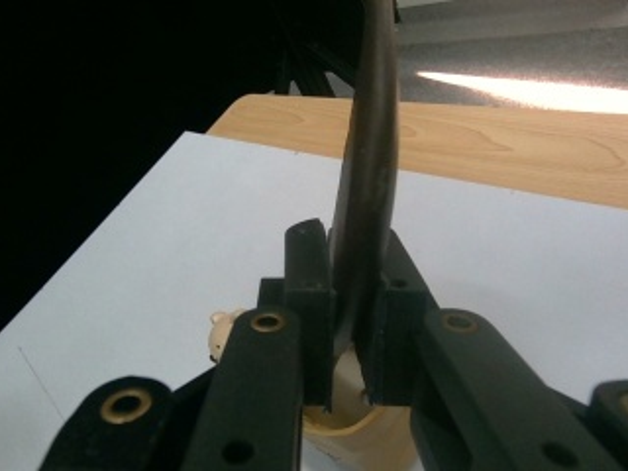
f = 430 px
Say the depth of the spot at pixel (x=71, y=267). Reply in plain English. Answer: The spot at pixel (x=71, y=267) has a depth from the camera of 45.5cm.
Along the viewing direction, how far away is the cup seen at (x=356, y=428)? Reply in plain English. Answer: In this image, the depth of the cup seen at (x=356, y=428) is roughly 15.3cm.
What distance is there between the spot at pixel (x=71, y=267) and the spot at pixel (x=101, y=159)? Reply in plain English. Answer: As the crow flies, the spot at pixel (x=71, y=267) to the spot at pixel (x=101, y=159) is 56.5cm.
